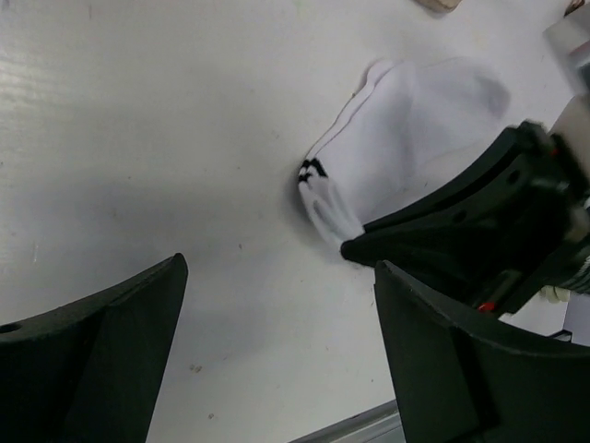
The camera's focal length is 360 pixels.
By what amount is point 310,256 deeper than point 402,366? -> around 162 millimetres
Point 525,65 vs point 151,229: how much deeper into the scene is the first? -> around 216 millimetres
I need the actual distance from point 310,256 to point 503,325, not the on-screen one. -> around 193 millimetres
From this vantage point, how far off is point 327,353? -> around 302 millimetres
